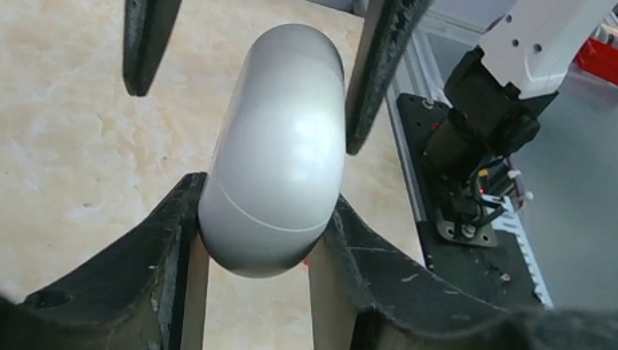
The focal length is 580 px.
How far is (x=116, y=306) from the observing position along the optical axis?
7.0 cm

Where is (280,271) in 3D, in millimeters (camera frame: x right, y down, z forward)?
(-6, 18, 111)

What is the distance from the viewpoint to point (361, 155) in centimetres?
60.3

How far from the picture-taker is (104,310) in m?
0.068

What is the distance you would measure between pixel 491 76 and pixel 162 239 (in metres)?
0.471

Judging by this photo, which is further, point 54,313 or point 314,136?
point 314,136

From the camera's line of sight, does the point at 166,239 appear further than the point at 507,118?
No

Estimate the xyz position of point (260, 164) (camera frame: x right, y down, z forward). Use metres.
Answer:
(-0.009, -0.002, 0.104)

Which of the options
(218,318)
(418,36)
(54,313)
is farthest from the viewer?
(418,36)

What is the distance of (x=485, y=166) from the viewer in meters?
0.604

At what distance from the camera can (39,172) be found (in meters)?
0.432

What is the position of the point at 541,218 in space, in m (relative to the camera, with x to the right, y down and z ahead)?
(0.250, 0.045, 0.657)

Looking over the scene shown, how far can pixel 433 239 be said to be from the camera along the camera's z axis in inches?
22.31

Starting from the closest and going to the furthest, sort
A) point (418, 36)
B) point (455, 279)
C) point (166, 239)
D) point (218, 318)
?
point (166, 239)
point (218, 318)
point (455, 279)
point (418, 36)

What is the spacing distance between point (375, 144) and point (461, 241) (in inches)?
5.12

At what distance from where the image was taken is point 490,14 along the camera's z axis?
875 mm

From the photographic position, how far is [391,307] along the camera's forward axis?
0.074 meters

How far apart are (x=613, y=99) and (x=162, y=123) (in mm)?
726

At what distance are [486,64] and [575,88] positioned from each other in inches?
17.51

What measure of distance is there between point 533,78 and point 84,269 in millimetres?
472

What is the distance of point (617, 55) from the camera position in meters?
0.938

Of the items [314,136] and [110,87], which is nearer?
[314,136]

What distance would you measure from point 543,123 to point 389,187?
313 mm
